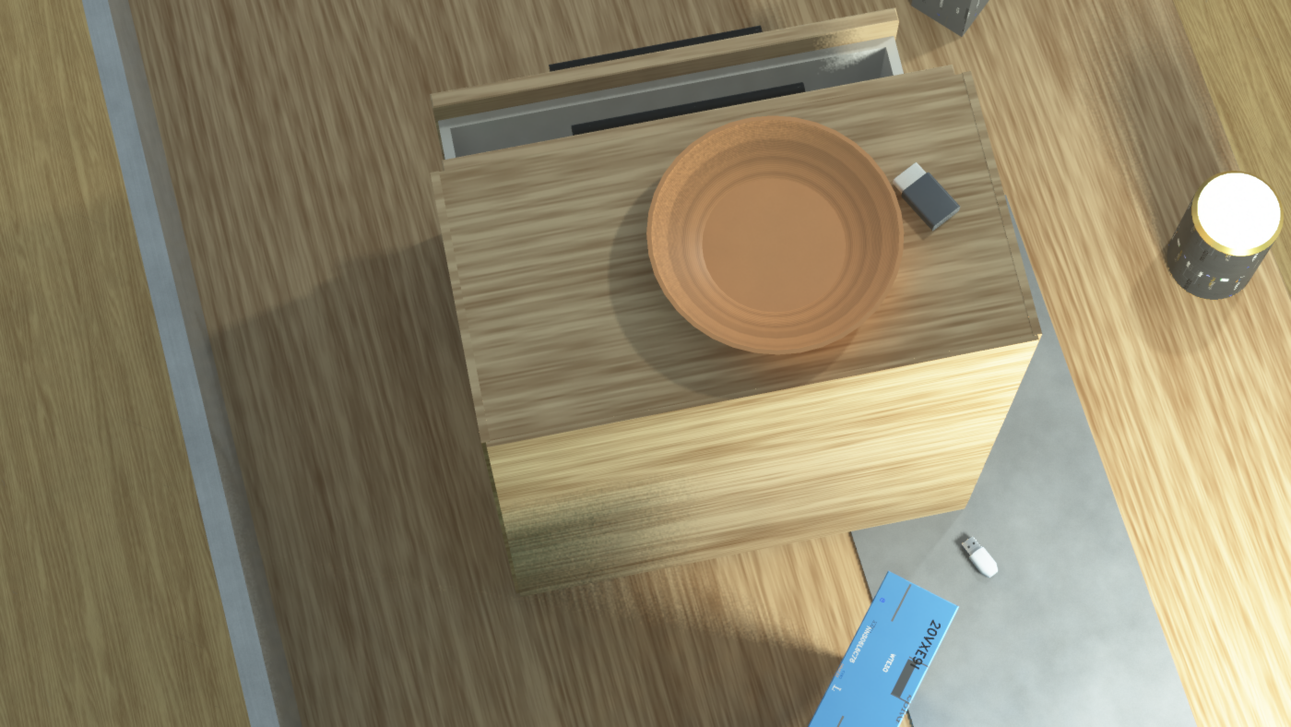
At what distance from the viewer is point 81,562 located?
272.7 cm

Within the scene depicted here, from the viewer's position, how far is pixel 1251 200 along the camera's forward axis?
1969 millimetres

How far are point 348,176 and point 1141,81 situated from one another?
69.2 cm

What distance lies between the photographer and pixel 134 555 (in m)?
2.729

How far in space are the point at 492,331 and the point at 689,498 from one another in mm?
260

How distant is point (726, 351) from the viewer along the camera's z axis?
160.5cm

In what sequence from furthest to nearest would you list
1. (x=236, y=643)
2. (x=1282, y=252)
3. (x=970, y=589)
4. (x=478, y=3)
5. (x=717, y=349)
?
(x=1282, y=252) → (x=478, y=3) → (x=970, y=589) → (x=236, y=643) → (x=717, y=349)

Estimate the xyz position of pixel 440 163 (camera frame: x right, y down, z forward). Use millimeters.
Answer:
(-177, -172, 2103)

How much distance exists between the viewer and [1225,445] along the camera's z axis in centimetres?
201.7

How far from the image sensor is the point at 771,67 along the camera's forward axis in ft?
6.092

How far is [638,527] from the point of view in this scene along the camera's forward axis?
72.69 inches

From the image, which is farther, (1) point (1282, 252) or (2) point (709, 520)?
(1) point (1282, 252)

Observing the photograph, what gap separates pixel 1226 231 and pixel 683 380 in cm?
58.2

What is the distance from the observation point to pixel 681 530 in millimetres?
1880

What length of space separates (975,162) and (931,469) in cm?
30.2

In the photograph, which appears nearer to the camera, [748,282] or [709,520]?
[748,282]

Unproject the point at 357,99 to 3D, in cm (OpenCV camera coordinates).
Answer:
(-25.0, -23.0, 212.3)
